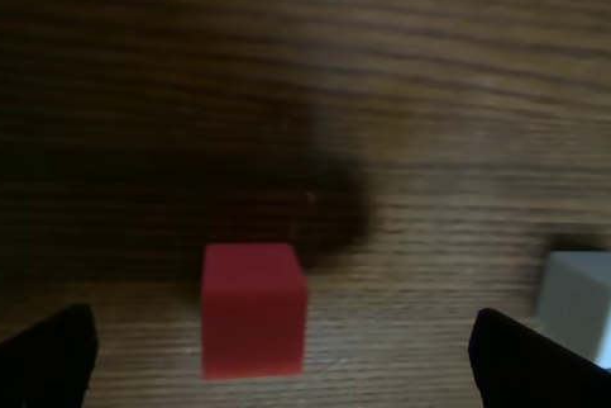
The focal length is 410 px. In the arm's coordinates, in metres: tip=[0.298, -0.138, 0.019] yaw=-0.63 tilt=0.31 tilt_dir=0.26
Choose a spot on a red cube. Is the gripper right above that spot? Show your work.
Red cube: pixel (251, 307)
Spot straight below the gripper: (279, 333)
Gap right in the picture ~ -0.007 m
Gap up in the picture ~ 0.007 m
Picture right, in the arm's axes = (cos(yaw), sin(yaw)) = (cos(-0.63), sin(-0.63)) = (0.808, -0.589)
Picture up, in the arm's axes = (-sin(yaw), cos(yaw)) = (0.589, 0.808)
Move = gap right * picture right + gap up * picture up = -0.007 * (0.808, -0.589) + 0.007 * (0.589, 0.808) = (-0.002, 0.010) m
Target = tip + move = (0.298, -0.138) + (-0.002, 0.010) = (0.296, -0.128) m
Length of the move = sqrt((-0.002)**2 + 0.010**2) = 0.010 m
Lined up (within 0.02 m)? 0.010 < 0.02, so yes
